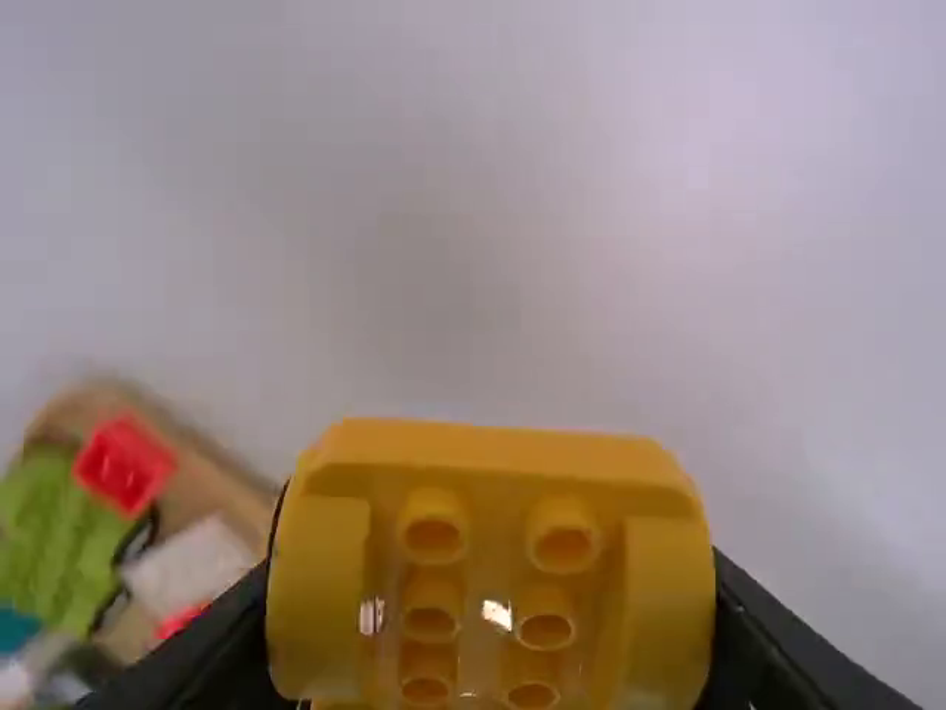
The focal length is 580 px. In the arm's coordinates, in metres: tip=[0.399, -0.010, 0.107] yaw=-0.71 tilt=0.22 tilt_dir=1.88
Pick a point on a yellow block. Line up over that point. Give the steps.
Yellow block: pixel (488, 593)
Spot straight below the gripper: (488, 570)
Offset right in the image: about 0.003 m
Offset up in the image: about 0.012 m, ignoring height (the point only appears below the landing spot because of the viewpoint)
Image right, in the arm's axes = (cos(yaw), sin(yaw)) = (cos(-0.71), sin(-0.71)) = (0.758, -0.652)
Image up, in the arm's axes = (-sin(yaw), cos(yaw)) = (0.652, 0.758)
Move = offset right * image right + offset up * image up = 0.003 * (0.758, -0.652) + 0.012 * (0.652, 0.758) = (0.010, 0.007) m
Goal = tip + move = (0.399, -0.010) + (0.010, 0.007) = (0.409, -0.003) m
Distance to move = sqrt(0.010^2 + 0.007^2) = 0.012 m
Already lined up (within 0.02 m)? 0.012 < 0.02, so yes
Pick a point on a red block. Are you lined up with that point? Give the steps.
Red block: pixel (126, 463)
Spot straight below the gripper: (488, 570)
Offset right in the image: about -0.174 m
Offset up in the image: about -0.056 m, ignoring height (the point only appears above the landing spot because of the viewpoint)
Image right, in the arm's axes = (cos(yaw), sin(yaw)) = (cos(-0.71), sin(-0.71)) = (0.758, -0.652)
Image up, in the arm's axes = (-sin(yaw), cos(yaw)) = (0.652, 0.758)
Move = offset right * image right + offset up * image up = -0.174 * (0.758, -0.652) + (-0.056) * (0.652, 0.758) = (-0.168, 0.071) m
Goal = tip + move = (0.399, -0.010) + (-0.168, 0.071) = (0.231, 0.061) m
Distance to move = sqrt((-0.168)^2 + 0.071^2) = 0.182 m
Lined up (within 0.02 m)? 0.182 >= 0.02, so no
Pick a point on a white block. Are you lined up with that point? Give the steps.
White block: pixel (194, 568)
Spot straight below the gripper: (488, 570)
Offset right in the image: about -0.163 m
Offset up in the image: about -0.116 m
Image right, in the arm's axes = (cos(yaw), sin(yaw)) = (cos(-0.71), sin(-0.71)) = (0.758, -0.652)
Image up, in the arm's axes = (-sin(yaw), cos(yaw)) = (0.652, 0.758)
Move = offset right * image right + offset up * image up = -0.163 * (0.758, -0.652) + (-0.116) * (0.652, 0.758) = (-0.199, 0.018) m
Goal = tip + move = (0.399, -0.010) + (-0.199, 0.018) = (0.200, 0.008) m
Distance to move = sqrt((-0.199)^2 + 0.018^2) = 0.200 m
Lined up (within 0.02 m)? 0.200 >= 0.02, so no
